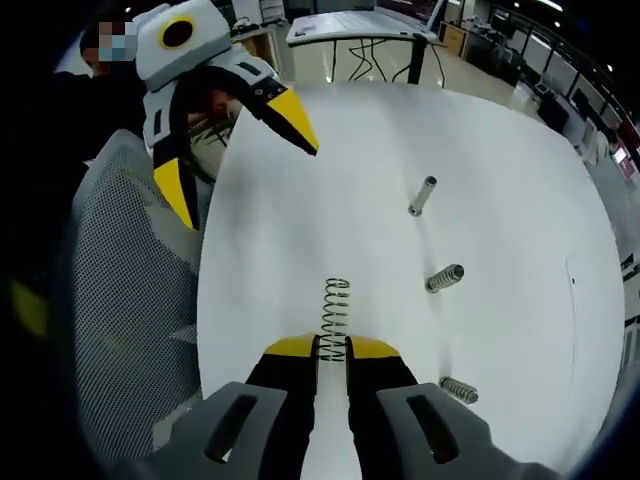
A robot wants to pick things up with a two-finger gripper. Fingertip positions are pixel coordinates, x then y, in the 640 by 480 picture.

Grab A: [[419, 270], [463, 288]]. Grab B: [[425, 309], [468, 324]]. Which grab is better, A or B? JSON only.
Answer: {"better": "A", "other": "misses"}

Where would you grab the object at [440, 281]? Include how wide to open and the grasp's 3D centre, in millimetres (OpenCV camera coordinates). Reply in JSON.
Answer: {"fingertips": [[433, 256], [451, 305]], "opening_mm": 49, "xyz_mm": [106, 33, 174]}

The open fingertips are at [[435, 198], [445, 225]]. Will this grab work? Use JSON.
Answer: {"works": false, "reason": "finger_hits_object"}

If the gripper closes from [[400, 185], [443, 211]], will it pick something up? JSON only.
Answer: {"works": true}

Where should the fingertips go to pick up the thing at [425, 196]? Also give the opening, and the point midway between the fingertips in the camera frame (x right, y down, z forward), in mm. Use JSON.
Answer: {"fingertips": [[417, 185], [428, 210]], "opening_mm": 33, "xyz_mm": [100, -50, 206]}

